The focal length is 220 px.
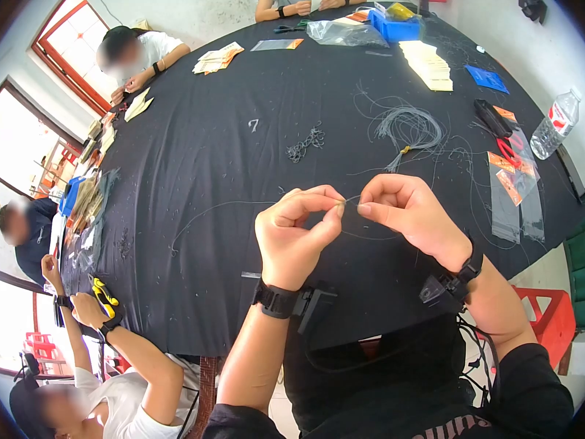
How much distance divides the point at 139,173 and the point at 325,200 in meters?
0.553

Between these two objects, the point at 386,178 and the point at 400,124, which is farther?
the point at 400,124

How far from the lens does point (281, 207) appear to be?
21.8 centimetres

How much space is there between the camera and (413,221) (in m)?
0.206

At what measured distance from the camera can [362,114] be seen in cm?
38.8

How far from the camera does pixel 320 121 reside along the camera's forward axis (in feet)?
1.335

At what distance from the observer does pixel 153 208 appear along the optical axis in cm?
44.1

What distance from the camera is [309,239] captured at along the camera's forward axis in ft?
0.714

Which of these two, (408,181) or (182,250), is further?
(182,250)

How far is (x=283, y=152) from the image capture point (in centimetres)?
40.2

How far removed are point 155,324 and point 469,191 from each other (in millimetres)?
628

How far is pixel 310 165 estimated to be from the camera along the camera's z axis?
1.238 ft

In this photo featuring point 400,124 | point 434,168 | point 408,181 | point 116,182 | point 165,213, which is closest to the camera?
point 408,181

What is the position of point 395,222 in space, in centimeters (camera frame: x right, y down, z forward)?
(10.6, 0.3, 21.3)

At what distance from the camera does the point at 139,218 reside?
0.443 m

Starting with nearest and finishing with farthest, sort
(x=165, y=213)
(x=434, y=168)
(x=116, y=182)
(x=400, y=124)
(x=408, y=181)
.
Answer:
(x=408, y=181), (x=434, y=168), (x=400, y=124), (x=165, y=213), (x=116, y=182)

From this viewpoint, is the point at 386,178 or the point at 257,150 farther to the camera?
the point at 257,150

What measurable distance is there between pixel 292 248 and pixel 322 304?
87 millimetres

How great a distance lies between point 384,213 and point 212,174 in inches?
13.50

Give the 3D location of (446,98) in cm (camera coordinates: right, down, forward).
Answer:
(34.8, -27.3, 36.0)

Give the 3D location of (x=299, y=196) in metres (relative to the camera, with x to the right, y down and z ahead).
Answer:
(0.007, -0.023, 0.220)

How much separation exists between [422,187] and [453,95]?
14.44 inches

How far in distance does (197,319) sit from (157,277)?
0.426 ft
